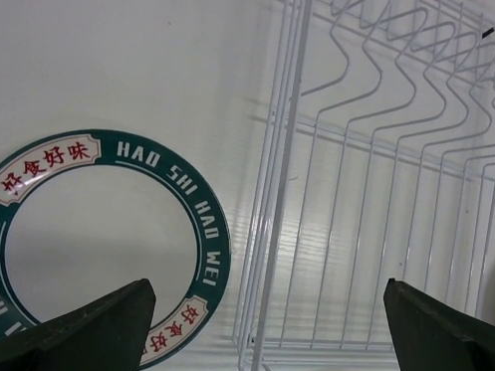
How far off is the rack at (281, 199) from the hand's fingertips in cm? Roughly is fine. Around 21 centimetres.
